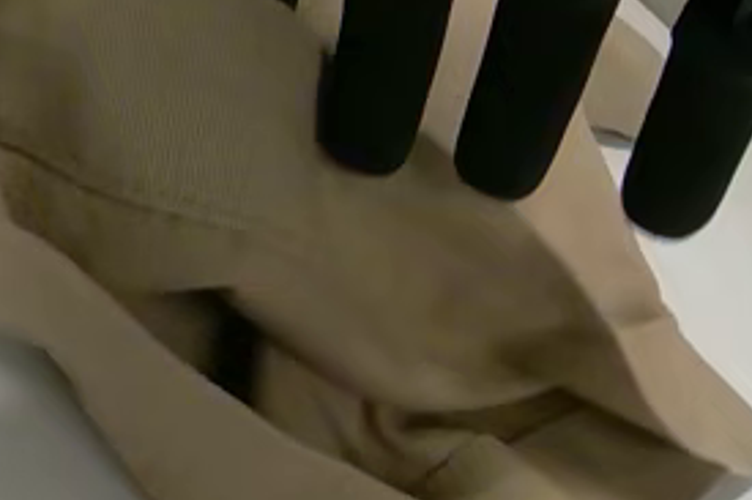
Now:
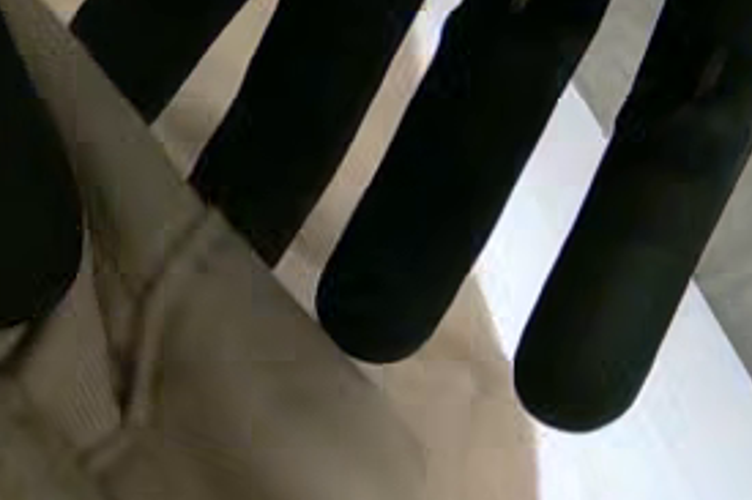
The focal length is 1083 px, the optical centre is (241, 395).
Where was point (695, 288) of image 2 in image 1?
hidden
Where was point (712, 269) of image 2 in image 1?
hidden
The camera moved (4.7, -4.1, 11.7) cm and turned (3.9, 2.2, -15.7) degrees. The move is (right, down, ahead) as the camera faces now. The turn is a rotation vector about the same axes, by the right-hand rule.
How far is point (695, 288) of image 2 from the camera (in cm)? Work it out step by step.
Same point in image 1: hidden, so can't triangulate
Depth by eye ≈ 52.6 cm
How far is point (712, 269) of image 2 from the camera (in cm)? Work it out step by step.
Same point in image 1: hidden, so can't triangulate
Depth by eye ≈ 53.7 cm
